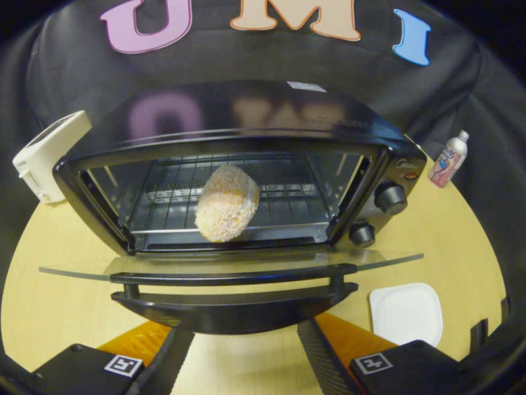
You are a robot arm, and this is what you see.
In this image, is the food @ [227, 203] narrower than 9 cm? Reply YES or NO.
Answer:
YES
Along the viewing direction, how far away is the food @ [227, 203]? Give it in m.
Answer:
~0.198 m
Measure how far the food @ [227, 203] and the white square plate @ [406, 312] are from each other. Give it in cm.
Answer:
~28.9 cm
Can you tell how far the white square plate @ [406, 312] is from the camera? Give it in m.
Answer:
~0.227 m
